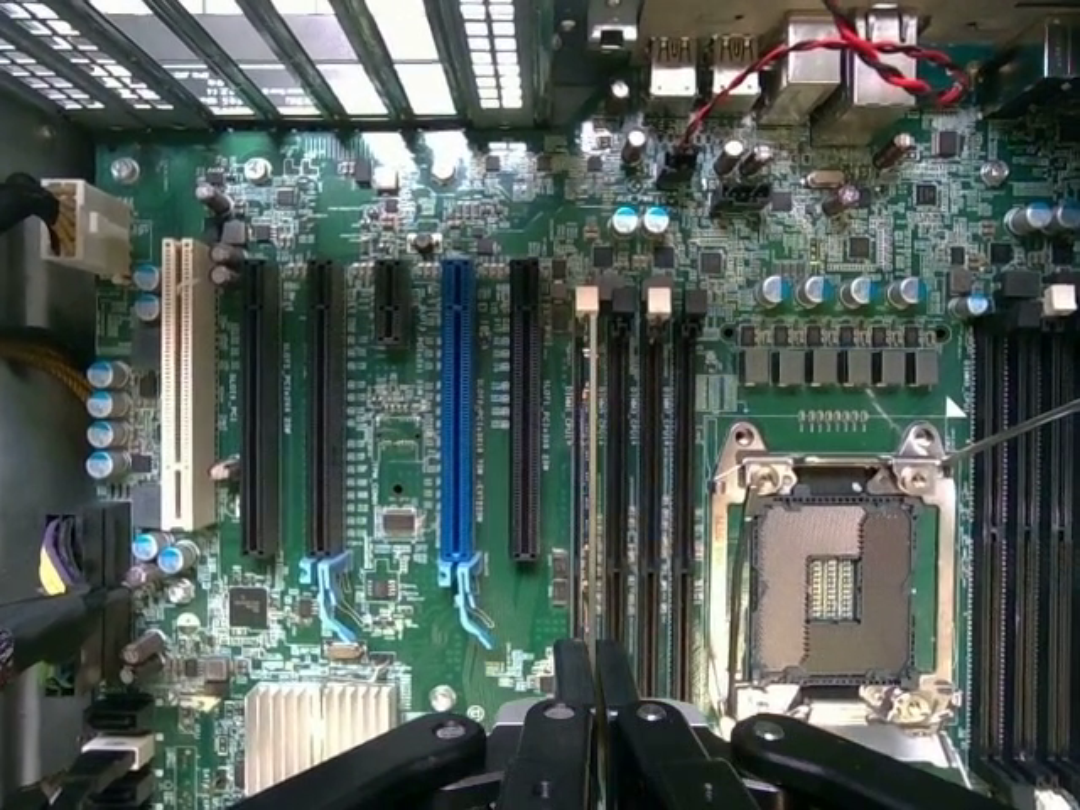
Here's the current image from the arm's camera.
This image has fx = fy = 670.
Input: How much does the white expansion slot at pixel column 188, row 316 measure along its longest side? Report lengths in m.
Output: 0.085 meters
